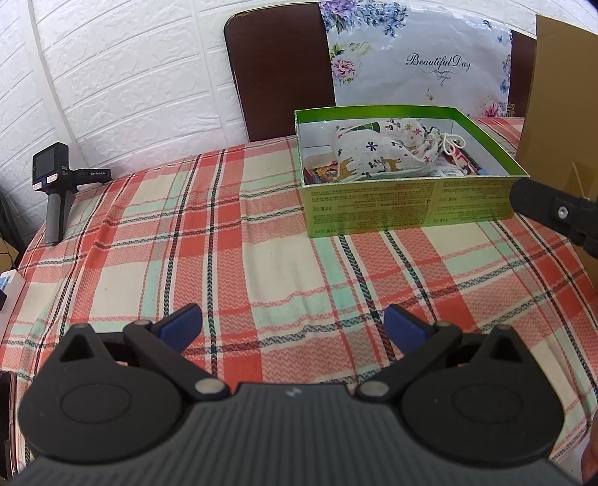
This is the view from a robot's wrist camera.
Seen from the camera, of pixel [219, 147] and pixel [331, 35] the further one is pixel [219, 147].
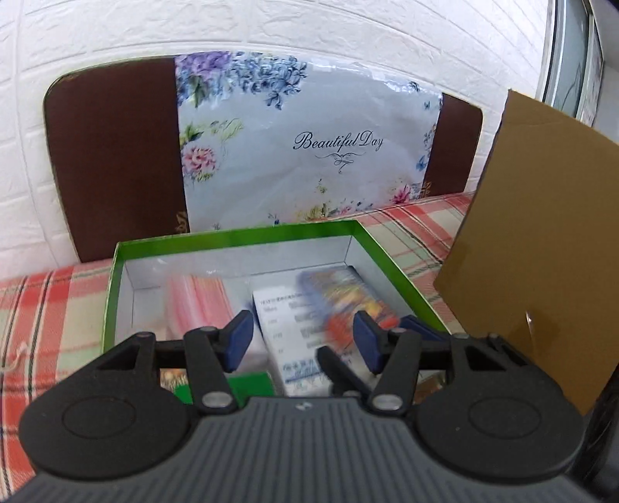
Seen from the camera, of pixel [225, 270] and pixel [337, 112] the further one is pixel [337, 112].
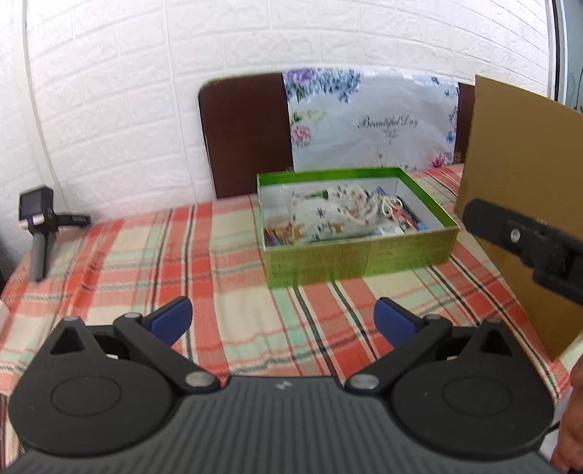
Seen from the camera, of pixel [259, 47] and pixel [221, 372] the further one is pixel [259, 47].
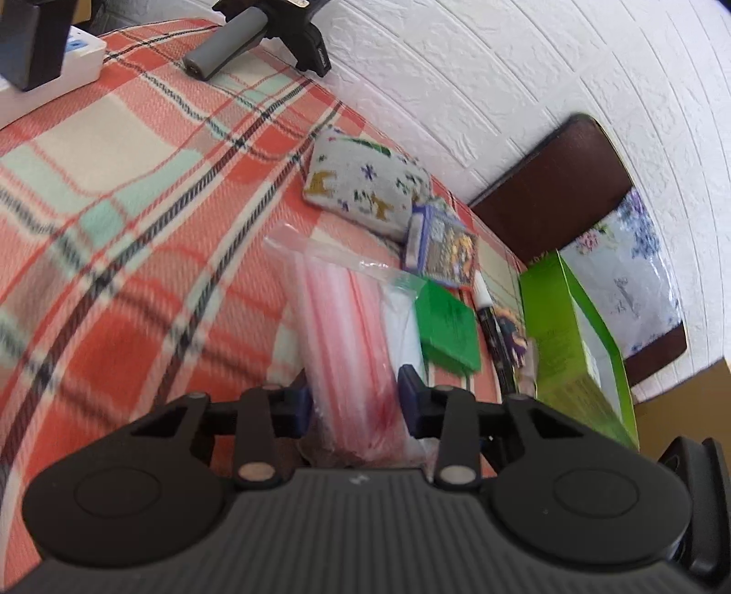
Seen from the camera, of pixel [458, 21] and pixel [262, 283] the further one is pixel [458, 21].
